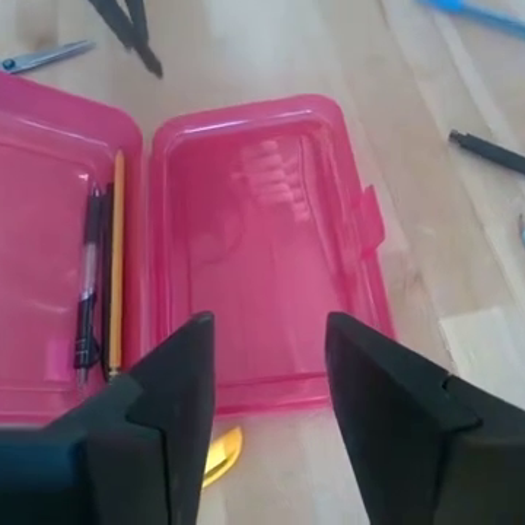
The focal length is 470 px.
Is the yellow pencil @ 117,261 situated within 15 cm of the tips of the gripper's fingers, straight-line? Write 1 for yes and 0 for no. 0
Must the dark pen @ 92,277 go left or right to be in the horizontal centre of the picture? right
